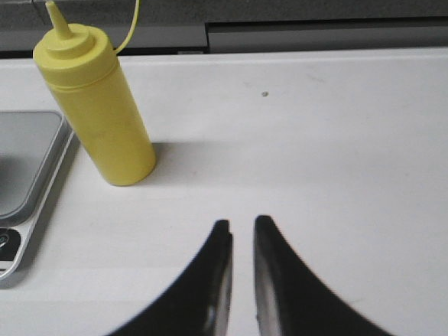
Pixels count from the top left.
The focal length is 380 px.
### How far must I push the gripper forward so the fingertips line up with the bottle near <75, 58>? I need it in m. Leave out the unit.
0.199

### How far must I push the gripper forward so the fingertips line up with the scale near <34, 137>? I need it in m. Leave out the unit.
0.294

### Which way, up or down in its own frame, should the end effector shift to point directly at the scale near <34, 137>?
down

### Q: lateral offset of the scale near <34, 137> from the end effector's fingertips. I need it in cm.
23.4 left

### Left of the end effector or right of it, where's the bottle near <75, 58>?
left

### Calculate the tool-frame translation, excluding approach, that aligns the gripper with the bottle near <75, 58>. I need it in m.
0.134 left / 0.029 up

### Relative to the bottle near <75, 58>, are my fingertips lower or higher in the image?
lower

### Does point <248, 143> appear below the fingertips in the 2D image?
no

